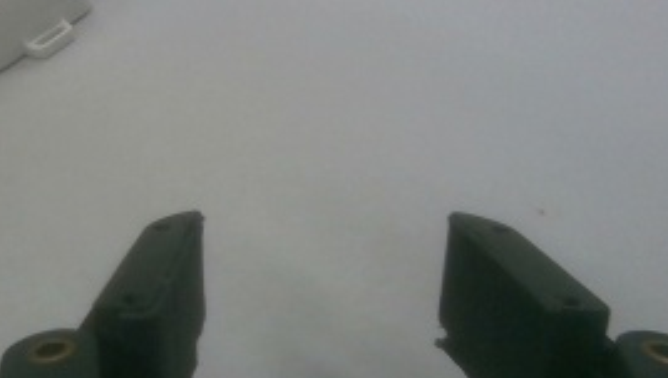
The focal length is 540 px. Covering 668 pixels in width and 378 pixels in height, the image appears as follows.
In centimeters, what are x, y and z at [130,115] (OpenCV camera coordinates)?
(-8.0, -2.9, 20.5)

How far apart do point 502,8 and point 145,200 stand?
18.6 centimetres

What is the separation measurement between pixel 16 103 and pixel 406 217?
15.9 cm

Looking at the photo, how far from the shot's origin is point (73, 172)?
0.184 m

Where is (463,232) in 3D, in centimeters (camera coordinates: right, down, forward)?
(2.2, 0.8, 9.5)

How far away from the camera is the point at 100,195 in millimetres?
178

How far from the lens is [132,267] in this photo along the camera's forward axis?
7.8 centimetres

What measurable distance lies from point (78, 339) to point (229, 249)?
102 mm

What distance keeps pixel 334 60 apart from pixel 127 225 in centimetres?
11.2

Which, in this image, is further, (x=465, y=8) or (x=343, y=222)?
(x=465, y=8)

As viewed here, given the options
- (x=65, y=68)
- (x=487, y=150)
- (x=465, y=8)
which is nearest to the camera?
(x=487, y=150)

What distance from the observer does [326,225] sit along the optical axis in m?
0.175

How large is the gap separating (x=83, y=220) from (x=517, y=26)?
0.201 meters

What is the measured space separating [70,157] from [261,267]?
8.6 cm

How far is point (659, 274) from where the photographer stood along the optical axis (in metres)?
0.170

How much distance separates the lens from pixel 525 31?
0.825 ft

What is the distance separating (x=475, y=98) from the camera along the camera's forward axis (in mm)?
220

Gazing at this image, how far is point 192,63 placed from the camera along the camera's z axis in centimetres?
22.7

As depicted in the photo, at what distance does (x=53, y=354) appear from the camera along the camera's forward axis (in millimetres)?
63

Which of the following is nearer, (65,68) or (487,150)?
(487,150)

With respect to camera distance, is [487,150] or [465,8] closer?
[487,150]

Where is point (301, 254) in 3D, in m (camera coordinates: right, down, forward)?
(-0.010, 0.021, 0.167)

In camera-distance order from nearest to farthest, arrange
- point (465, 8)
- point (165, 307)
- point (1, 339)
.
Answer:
1. point (165, 307)
2. point (1, 339)
3. point (465, 8)
